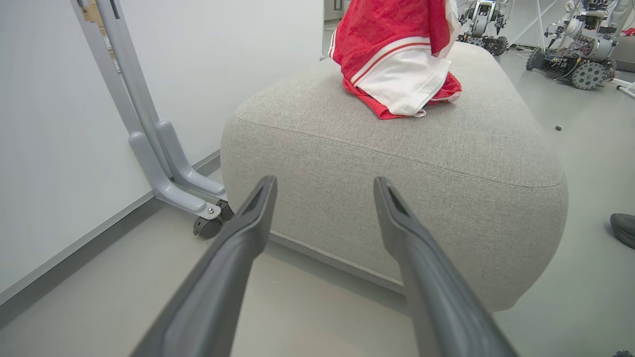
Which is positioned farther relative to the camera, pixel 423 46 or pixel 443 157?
pixel 423 46

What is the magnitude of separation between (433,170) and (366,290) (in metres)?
0.322

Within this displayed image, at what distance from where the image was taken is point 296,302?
0.483 meters

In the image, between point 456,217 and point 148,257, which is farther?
point 148,257

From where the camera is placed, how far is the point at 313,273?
53.2 cm

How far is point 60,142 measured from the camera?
0.425m

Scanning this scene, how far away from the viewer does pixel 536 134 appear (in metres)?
0.343

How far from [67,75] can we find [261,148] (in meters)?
0.383

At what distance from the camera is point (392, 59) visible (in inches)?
13.96

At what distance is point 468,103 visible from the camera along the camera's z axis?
15.45 inches

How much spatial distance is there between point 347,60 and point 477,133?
0.221 metres

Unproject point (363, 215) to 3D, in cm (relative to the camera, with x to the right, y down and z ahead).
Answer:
(6.6, 6.5, 35.5)

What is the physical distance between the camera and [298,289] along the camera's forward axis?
0.504 metres

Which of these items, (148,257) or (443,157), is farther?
(148,257)

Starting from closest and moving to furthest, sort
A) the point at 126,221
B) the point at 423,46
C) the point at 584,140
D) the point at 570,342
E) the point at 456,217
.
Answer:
the point at 456,217
the point at 423,46
the point at 570,342
the point at 126,221
the point at 584,140

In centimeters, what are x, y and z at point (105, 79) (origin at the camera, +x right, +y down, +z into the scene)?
(-42.5, -18.5, 46.9)

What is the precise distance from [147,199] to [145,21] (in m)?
0.415

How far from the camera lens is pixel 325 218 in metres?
0.389

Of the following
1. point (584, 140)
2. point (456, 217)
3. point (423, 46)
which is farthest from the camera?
point (584, 140)

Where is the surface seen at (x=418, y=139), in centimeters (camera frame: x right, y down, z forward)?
(13.6, -4.3, 32.9)

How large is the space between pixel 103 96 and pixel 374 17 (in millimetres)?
534

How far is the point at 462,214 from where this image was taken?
11.88 inches

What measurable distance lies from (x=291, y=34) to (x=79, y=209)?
920 mm
